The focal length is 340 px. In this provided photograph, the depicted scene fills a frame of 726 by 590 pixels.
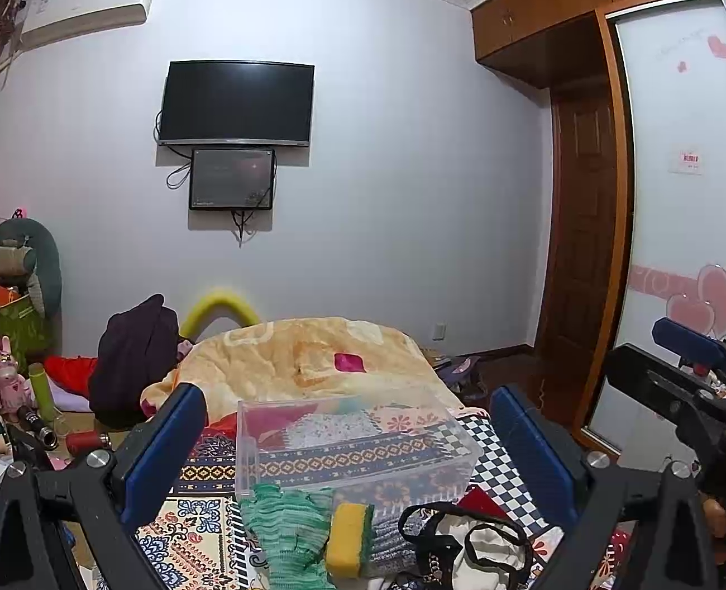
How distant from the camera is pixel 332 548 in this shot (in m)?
0.20

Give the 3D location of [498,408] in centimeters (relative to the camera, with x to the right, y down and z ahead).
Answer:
(4.8, 4.0, 10.9)

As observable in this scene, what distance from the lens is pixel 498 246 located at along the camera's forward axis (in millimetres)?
2126

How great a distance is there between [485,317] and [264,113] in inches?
72.05

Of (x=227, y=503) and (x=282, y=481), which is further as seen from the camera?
(x=282, y=481)

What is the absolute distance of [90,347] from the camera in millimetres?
1363

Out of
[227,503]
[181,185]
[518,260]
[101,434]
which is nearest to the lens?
[227,503]

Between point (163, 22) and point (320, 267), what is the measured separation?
1.61m

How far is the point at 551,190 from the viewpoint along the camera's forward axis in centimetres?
212.0

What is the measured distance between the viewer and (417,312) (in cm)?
201.1

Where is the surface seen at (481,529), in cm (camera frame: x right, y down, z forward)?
(11.1, 21.6, 25.0)

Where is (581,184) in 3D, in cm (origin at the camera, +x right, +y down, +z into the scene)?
(145.5, -71.8, 186.0)

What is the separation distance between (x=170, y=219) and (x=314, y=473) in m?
1.46

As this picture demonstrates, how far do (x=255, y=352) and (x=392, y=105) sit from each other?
1489mm

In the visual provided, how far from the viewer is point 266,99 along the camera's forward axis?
1374 millimetres

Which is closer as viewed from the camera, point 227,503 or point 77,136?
point 227,503

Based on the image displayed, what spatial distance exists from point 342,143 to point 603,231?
1.65m

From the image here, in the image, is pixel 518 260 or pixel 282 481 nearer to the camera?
pixel 282 481

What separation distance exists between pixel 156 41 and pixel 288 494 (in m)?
1.95

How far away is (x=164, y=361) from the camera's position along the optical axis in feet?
2.68

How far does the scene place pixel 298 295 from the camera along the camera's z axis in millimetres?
1731

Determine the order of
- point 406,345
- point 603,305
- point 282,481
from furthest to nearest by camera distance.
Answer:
point 603,305
point 406,345
point 282,481

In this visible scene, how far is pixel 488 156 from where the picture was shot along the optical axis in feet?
6.39
